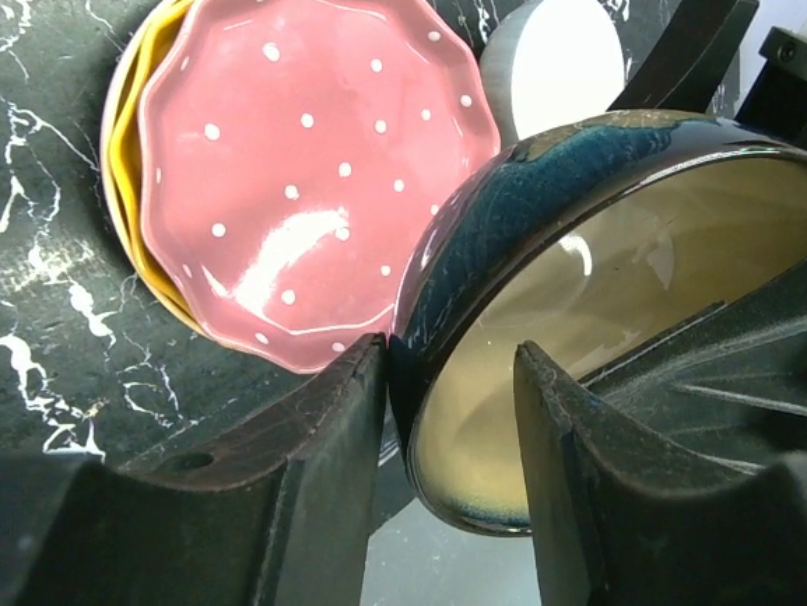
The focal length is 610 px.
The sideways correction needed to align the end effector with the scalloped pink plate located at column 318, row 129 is 6.6cm left.
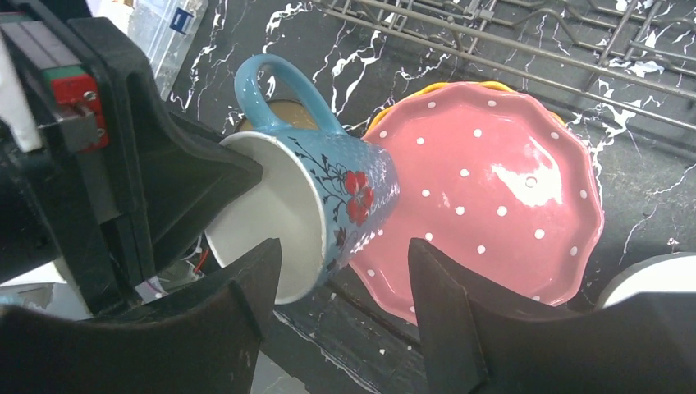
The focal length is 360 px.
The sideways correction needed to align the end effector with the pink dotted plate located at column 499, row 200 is 12.0cm right.
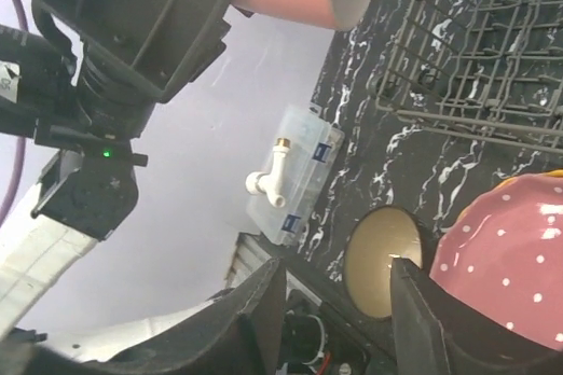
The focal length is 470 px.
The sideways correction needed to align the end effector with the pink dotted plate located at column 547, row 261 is 16.4cm right.
